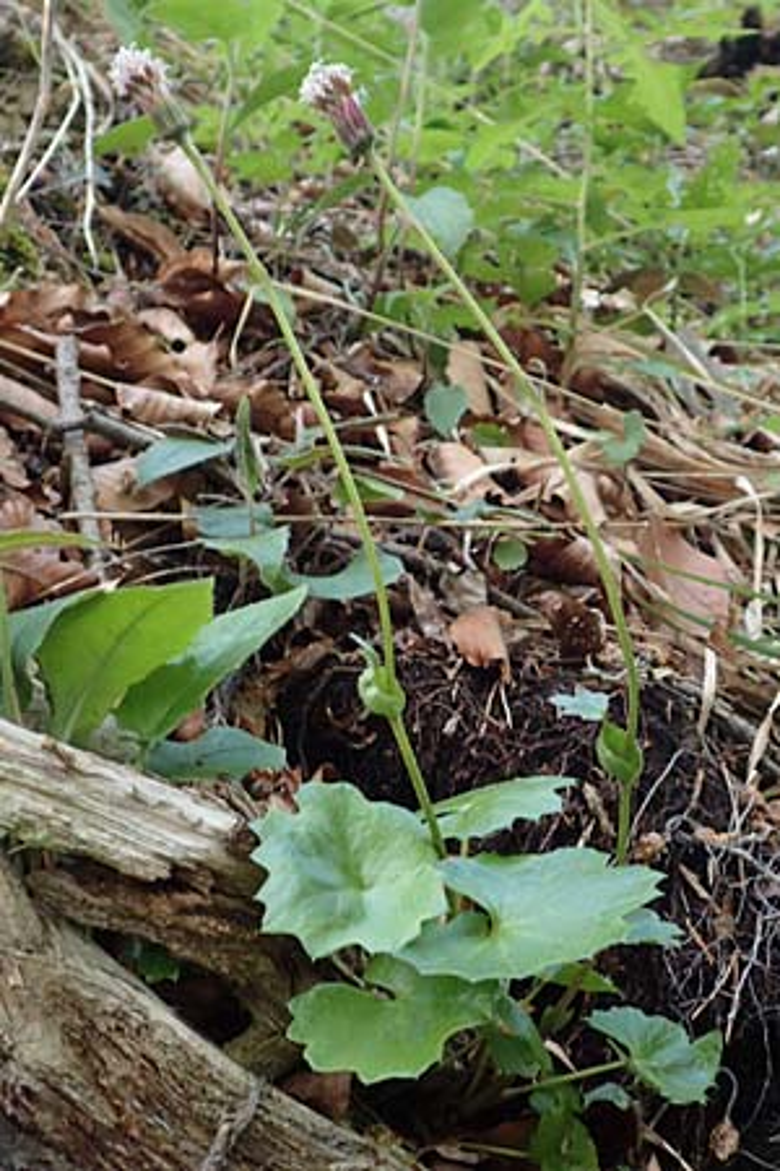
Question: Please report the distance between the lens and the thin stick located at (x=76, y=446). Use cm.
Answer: 57.7 cm

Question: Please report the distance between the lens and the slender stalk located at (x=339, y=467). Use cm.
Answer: 41.6 cm

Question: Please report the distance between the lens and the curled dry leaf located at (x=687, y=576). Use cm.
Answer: 56.8 cm

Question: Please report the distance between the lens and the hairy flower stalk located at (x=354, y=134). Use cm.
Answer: 43.4 cm

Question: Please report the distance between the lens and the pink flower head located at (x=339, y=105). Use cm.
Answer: 43.7 cm

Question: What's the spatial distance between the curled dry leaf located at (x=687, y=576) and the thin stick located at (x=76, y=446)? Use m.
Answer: 0.162 m

